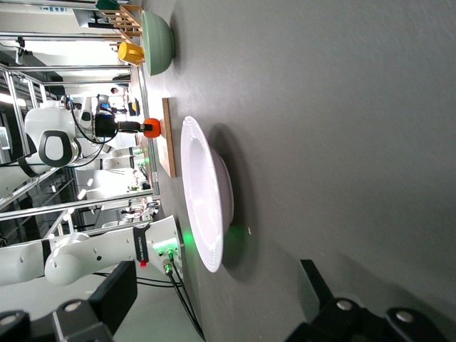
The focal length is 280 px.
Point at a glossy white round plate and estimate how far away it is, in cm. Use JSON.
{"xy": [208, 190], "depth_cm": 42.5}
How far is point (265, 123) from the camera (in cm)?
24.6
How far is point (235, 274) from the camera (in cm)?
38.9
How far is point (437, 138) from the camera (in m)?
0.11
